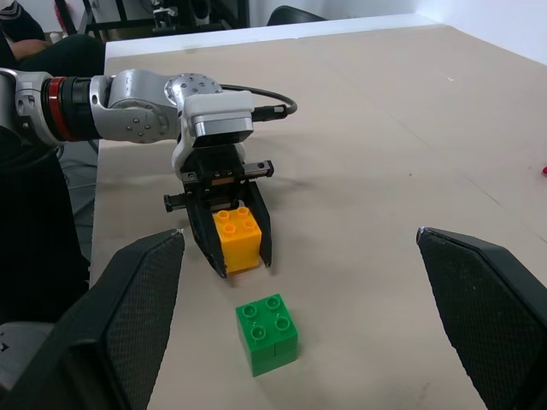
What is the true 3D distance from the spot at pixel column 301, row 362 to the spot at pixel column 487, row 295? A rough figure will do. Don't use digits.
seventeen centimetres
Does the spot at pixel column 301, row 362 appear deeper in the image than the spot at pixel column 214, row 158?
no
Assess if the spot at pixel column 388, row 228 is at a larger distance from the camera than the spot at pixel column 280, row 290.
yes
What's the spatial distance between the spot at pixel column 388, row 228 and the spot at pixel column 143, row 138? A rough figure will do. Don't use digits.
twenty-four centimetres
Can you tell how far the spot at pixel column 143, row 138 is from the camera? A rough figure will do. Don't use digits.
thirty-one centimetres
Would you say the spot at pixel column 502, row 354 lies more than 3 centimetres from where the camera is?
yes
